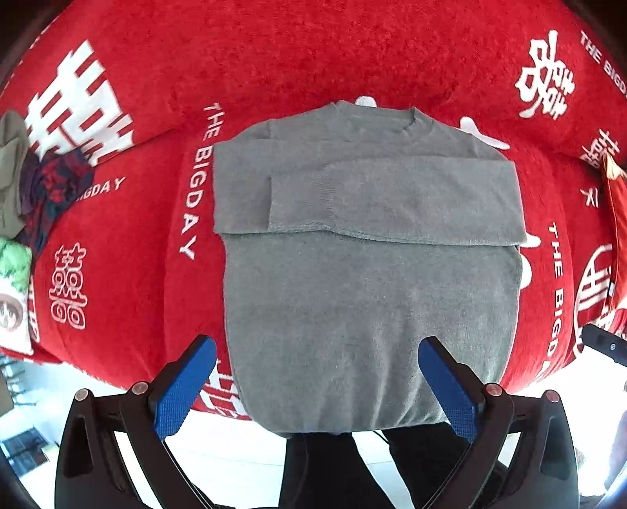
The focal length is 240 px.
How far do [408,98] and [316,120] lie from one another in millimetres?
165

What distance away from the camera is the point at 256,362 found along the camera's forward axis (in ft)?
0.91

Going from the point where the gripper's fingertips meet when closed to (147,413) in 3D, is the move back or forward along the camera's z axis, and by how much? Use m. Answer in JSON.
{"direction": "back", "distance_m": 0.078}

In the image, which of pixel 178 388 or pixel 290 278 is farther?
pixel 290 278

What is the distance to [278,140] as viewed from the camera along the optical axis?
1.026 ft

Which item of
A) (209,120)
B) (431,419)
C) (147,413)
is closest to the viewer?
(147,413)

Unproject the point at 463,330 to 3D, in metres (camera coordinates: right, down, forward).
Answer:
(0.194, 0.083, 0.262)

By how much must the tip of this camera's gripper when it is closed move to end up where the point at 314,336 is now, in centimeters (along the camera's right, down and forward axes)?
(0.1, 4.6, 13.6)

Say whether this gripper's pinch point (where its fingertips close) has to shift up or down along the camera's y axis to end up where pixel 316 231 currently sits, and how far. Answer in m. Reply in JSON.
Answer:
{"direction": "up", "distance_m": 0.076}

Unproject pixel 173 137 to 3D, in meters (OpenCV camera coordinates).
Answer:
(-0.282, -0.259, 0.374)

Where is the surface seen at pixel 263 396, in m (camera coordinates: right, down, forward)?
(-0.066, 0.172, 0.280)

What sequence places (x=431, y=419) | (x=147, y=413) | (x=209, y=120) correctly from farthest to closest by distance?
(x=209, y=120) > (x=431, y=419) > (x=147, y=413)

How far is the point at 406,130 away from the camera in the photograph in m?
0.30

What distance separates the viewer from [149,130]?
338mm

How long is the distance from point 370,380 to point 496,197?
0.31 metres

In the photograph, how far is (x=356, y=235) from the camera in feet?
0.92

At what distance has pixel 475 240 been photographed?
0.27 meters

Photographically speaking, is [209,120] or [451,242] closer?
[451,242]

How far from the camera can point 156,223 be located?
0.34 metres

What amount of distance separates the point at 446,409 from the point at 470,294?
0.800 feet

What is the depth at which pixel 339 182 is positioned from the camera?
0.29m

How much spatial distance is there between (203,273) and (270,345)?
14.0 centimetres

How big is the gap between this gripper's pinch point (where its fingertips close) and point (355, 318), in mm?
148

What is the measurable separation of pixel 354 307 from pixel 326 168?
0.590 ft

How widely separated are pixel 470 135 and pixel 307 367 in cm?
42.2

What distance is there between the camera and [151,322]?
0.32 meters
